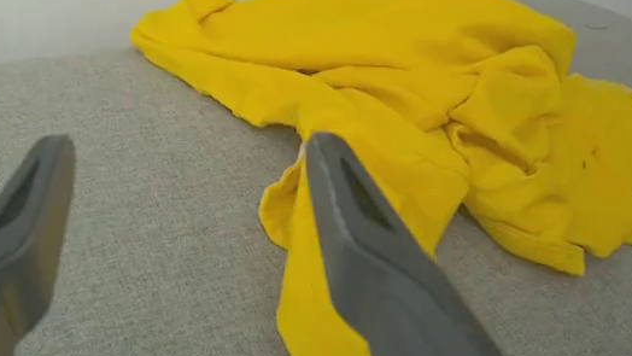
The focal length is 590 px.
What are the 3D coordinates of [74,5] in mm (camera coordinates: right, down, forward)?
(-208, -146, 476)

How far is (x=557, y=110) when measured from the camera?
355mm

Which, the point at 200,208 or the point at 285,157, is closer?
the point at 200,208

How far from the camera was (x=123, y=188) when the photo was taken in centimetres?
27.3

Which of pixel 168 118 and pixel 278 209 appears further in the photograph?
pixel 168 118

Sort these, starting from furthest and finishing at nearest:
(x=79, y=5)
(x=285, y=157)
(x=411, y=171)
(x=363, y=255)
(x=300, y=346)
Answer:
(x=79, y=5) → (x=285, y=157) → (x=411, y=171) → (x=300, y=346) → (x=363, y=255)

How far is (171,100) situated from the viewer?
0.336 m

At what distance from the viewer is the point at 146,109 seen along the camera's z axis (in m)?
0.324

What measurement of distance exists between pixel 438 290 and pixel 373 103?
0.231 m

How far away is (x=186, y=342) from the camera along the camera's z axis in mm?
226

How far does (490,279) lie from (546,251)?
0.028 m

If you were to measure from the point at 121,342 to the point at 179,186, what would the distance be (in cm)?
8.3

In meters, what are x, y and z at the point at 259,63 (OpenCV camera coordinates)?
(-0.034, -0.069, 0.361)

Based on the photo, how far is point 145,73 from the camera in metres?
0.354

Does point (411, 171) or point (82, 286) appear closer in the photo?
point (82, 286)

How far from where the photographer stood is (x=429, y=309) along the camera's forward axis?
77 millimetres

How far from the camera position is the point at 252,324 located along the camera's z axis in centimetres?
23.8

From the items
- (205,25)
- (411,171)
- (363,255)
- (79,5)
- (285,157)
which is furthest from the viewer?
(79,5)

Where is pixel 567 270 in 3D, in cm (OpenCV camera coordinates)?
(10.8, 3.9, 29.4)

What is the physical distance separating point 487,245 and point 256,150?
0.117 meters

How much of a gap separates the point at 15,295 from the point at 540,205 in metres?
0.263

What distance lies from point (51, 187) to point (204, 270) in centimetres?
16.5

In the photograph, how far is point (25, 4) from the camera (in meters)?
0.453
